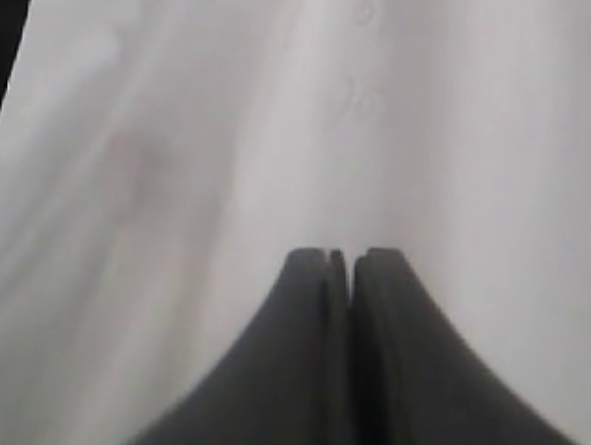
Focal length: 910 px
**I want to know how far pixel (x=142, y=75) is from pixel (x=437, y=358). (in mm)**
608 mm

**How far does pixel (x=571, y=311) lie from the point of view of this shot, in mm?**
719 mm

**What's the z-distance of pixel (x=225, y=142) from the camera, in mm?**
686 mm

**Pixel (x=329, y=64): more than 300 mm from the lens or not?**
yes

